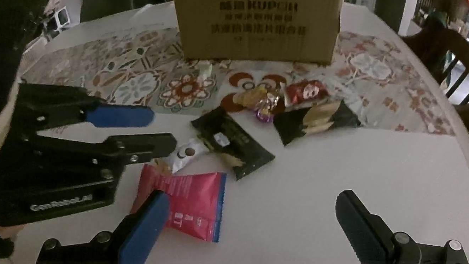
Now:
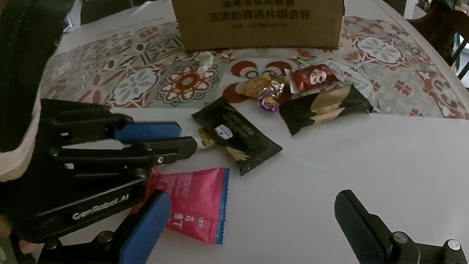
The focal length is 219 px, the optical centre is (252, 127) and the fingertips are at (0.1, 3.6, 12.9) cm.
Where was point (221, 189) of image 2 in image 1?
[218, 191]
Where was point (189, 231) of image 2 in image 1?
[188, 230]
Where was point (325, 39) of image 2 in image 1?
[319, 55]
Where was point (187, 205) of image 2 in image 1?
[187, 205]
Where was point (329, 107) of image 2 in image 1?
[320, 120]
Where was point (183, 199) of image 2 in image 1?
[184, 199]
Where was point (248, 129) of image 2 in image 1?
[244, 138]
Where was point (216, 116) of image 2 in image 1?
[214, 124]
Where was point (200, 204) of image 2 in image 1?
[199, 205]
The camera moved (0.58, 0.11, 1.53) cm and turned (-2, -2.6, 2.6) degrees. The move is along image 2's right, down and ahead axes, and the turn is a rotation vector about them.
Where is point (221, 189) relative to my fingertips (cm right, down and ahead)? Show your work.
Same point in image 1: (218, 191)
Lens distortion: small
With the camera's turn undone = (218, 191) rotated by (2, 2.6, -2.6) degrees = (231, 184)
Shift in x = 231 - 221 = 10 px
Pixels from centre = 231 - 252 = -21 px
Depth = (focal length * move right - pixels from centre * move ahead) / shift = (219 * 0.58 - (-21) * 1.53) / 10 = (127.02 - (-32.13)) / 10 = 159.15 / 10 = 15.9 cm
Right of the camera: about -2.4 cm
Down from the camera: about 4.6 cm
Offset = (right, down, depth) - fingertips = (-2.4, 4.6, 15.9) - (0.1, 3.6, 12.9) = (-2.5, 1.0, 3.0) cm
Would closing now pinch that exact spot? no
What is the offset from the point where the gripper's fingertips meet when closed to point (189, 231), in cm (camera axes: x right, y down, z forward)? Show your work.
Same point in image 1: (188, 230)
Lens distortion: noticeable, but triangulation still works here
With the camera's turn undone = (188, 230) rotated by (2, 2.6, -2.6) degrees = (204, 222)
Shift in x = 204 - 189 = 15 px
Pixels from centre = 204 - 252 = -48 px
Depth = (focal length * move right - pixels from centre * move ahead) / shift = (219 * 0.58 - (-48) * 1.53) / 15 = (127.02 - (-73.44)) / 15 = 200.46 / 15 = 13.4 cm
Right of the camera: about -4.3 cm
Down from the camera: about 7.2 cm
Offset = (right, down, depth) - fingertips = (-4.3, 7.2, 13.4) - (0.1, 3.6, 12.9) = (-4.4, 3.6, 0.5) cm
Would closing now pinch that exact spot? no
